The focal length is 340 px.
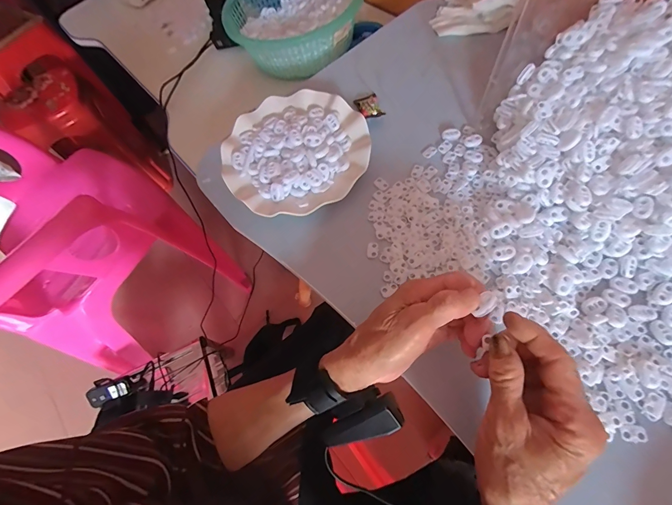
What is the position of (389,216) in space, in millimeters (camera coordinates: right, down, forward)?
(62, -41, 387)

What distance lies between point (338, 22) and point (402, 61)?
140 mm

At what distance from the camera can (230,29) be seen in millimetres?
572

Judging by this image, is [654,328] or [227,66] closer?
[654,328]

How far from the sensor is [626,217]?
1.061ft

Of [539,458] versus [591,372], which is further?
[591,372]

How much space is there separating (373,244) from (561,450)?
0.235 m

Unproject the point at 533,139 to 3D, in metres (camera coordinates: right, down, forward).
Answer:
(0.213, -0.121, 0.361)

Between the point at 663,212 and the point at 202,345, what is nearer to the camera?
the point at 663,212

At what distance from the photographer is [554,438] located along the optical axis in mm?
206

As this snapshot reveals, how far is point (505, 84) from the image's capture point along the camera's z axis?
1.279 feet

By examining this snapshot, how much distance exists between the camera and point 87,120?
110.7 centimetres

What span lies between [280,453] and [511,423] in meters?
0.325

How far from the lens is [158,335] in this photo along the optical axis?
4.234 feet

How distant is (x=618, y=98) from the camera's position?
13.15 inches

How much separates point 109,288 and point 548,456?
35.48 inches

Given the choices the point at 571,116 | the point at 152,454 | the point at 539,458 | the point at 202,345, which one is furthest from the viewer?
the point at 202,345

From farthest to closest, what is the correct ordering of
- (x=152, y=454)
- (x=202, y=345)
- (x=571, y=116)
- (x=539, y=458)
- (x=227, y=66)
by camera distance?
(x=202, y=345) > (x=227, y=66) > (x=571, y=116) > (x=152, y=454) > (x=539, y=458)

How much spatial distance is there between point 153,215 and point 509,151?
80.4 centimetres

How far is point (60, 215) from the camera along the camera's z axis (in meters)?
0.596

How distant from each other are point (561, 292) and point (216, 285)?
3.399 feet

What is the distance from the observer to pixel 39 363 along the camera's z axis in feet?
3.734

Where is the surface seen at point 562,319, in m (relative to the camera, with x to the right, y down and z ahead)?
(0.211, 0.063, 0.312)
